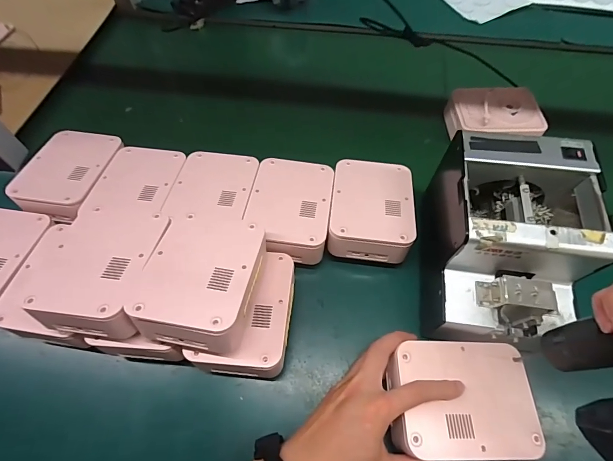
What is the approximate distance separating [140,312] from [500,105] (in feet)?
1.82

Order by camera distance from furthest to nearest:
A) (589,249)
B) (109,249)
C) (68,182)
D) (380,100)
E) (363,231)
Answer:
(380,100) > (68,182) > (363,231) > (109,249) > (589,249)

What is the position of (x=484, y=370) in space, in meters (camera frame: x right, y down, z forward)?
(0.171, 0.134, 0.333)

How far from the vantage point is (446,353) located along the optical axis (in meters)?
0.34

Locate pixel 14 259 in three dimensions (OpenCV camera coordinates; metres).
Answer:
(-0.331, 0.033, 0.393)

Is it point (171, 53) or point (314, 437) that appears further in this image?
point (171, 53)

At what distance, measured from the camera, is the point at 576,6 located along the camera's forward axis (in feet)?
2.30

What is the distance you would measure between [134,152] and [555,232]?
489mm

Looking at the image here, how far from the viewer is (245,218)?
15.62 inches

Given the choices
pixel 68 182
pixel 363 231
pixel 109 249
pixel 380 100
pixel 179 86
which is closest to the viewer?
pixel 109 249

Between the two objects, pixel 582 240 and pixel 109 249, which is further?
pixel 109 249

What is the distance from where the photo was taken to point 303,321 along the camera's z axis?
1.333 feet

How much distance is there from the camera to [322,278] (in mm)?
433

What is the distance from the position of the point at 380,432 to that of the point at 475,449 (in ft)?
0.29

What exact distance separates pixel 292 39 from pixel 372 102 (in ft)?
0.99

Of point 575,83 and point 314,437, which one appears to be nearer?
point 314,437

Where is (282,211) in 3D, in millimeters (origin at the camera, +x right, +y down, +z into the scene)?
(-29, -23, 410)

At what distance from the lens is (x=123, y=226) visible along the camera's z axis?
1.174 feet

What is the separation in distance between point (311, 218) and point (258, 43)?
57.6cm

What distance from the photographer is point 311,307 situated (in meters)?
0.42

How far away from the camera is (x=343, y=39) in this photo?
2.747 feet

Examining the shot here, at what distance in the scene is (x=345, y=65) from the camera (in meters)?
0.87
